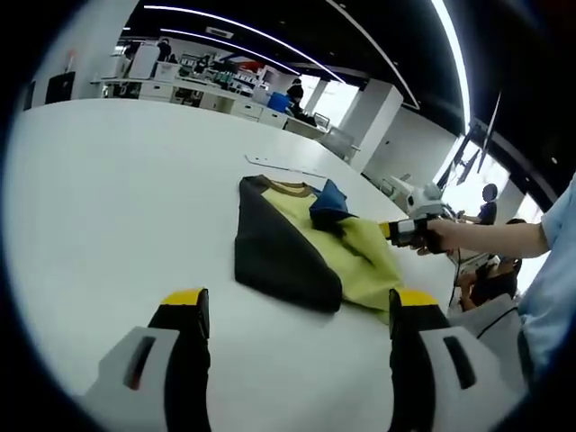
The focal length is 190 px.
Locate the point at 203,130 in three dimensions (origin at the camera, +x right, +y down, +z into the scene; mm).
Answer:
(-303, -263, 526)

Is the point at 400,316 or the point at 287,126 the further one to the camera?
the point at 287,126

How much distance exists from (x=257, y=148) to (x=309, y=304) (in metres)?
0.517

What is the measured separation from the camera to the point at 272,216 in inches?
10.66

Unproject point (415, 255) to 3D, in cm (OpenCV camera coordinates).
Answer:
(35.8, 13.2, 48.4)

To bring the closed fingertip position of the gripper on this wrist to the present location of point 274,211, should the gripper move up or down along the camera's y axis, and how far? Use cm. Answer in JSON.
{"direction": "up", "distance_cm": 5.1}

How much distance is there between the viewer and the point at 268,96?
88.13 inches

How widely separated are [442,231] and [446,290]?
0.264m

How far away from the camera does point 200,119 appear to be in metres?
0.622

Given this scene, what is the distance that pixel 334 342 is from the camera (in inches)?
6.88

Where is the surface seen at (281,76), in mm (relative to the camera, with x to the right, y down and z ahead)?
(-528, -4554, 5243)

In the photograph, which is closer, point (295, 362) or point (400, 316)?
point (400, 316)

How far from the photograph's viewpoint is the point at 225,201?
29.8 centimetres

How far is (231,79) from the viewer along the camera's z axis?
12.646 feet

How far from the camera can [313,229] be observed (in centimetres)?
32.9

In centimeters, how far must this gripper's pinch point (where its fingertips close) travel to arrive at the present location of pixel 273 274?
8.4

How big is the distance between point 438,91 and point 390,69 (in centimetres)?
112.6

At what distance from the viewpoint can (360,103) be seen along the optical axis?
3790 mm

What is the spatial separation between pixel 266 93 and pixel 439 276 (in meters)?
2.707

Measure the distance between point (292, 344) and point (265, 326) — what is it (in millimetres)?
34

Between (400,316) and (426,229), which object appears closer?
(400,316)

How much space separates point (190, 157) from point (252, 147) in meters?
0.251

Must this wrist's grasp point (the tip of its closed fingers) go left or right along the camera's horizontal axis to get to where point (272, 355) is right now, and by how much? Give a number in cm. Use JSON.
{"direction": "left", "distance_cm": 2.0}

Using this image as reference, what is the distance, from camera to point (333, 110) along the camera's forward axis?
16.228ft

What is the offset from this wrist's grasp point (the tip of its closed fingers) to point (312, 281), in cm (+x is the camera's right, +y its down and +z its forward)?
(2.1, 2.9, 8.2)

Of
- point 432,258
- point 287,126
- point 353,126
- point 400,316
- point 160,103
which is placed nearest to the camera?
point 400,316

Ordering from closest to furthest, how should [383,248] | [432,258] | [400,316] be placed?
[400,316]
[383,248]
[432,258]
